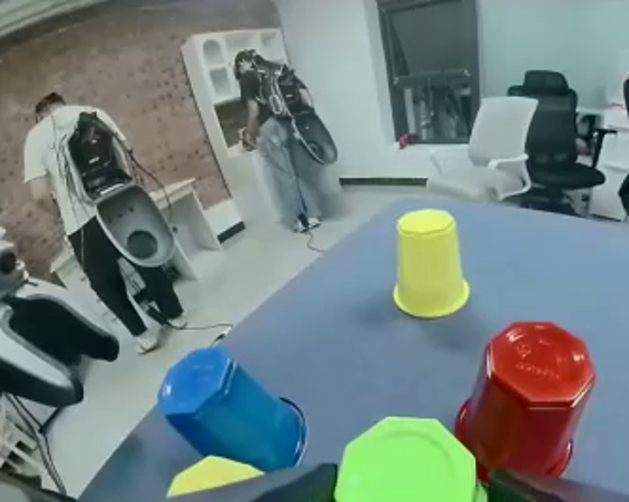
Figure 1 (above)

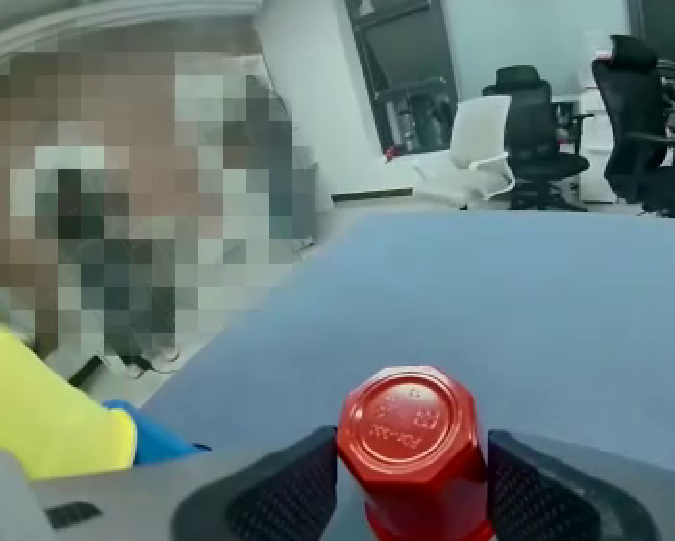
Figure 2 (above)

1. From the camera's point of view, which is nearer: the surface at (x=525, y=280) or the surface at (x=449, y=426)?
The surface at (x=449, y=426)
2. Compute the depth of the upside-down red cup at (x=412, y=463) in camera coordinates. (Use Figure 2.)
7.2 centimetres
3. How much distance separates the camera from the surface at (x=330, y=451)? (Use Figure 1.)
15.6 centimetres
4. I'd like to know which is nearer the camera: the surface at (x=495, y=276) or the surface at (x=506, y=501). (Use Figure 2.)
The surface at (x=506, y=501)
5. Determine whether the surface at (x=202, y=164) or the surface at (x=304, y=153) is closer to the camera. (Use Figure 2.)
The surface at (x=202, y=164)
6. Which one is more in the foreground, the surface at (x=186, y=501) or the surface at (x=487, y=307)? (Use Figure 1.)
The surface at (x=186, y=501)
